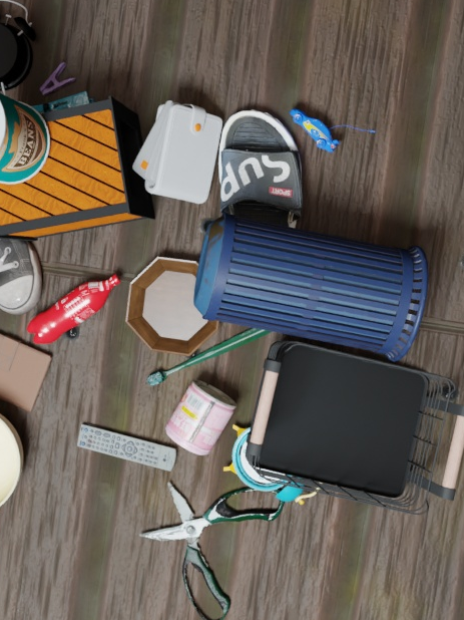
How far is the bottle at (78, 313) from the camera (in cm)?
122.3
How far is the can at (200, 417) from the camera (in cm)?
118.4
